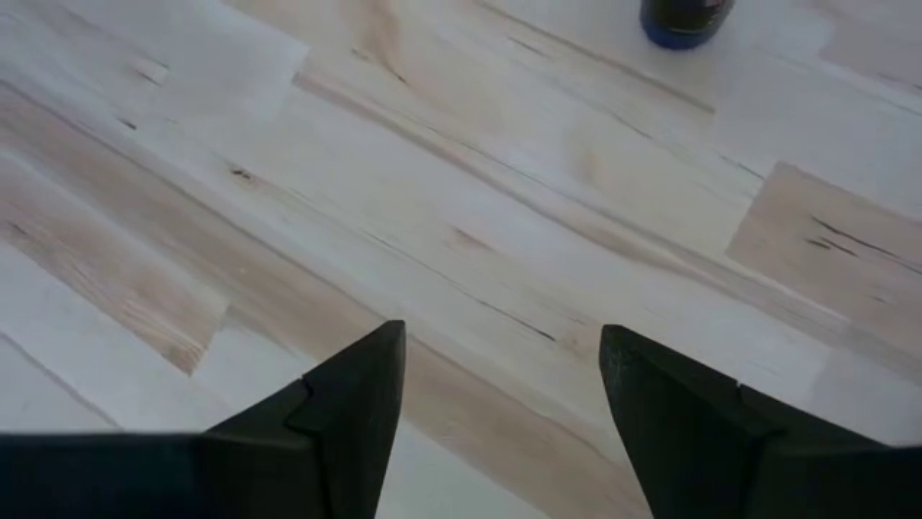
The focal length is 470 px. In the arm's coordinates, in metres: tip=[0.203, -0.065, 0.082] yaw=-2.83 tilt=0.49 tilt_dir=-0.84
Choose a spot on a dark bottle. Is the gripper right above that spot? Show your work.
Dark bottle: pixel (680, 22)
Spot straight below the gripper: (532, 322)
Offset right in the picture ≈ 0.059 m
Offset up in the picture ≈ 0.118 m
Picture right, in the arm's axes = (cos(yaw), sin(yaw)) = (cos(-2.83), sin(-2.83)) = (-0.952, -0.307)
Picture up, in the arm's axes = (-sin(yaw), cos(yaw)) = (0.307, -0.952)
Move = offset right × picture right + offset up × picture up = 0.059 × (-0.952, -0.307) + 0.118 × (0.307, -0.952) = (-0.020, -0.130) m
New position = tip + move = (0.203, -0.065) + (-0.020, -0.130) = (0.183, -0.195) m
Length of the move = √((-0.020)² + (-0.130)²) = 0.132 m
Lined up (within 0.02 m)? 0.132 ≥ 0.02, so no
